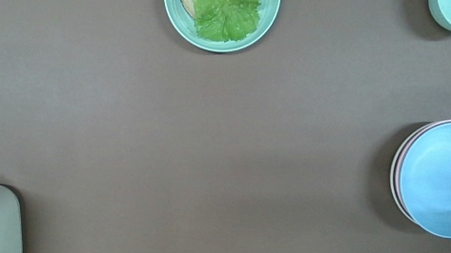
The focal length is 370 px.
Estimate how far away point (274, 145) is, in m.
0.668
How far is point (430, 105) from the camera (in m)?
0.663
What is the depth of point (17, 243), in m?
0.648
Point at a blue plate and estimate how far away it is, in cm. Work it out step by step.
Location: (438, 168)
Edge pixels: (437, 126), (437, 235)
Size in the image = 235 - 126 = 109 px
Real size ≈ 19.3 cm
Distance = focal length × real size / size in the image = 370 × 19.3 / 109 = 65.5 cm
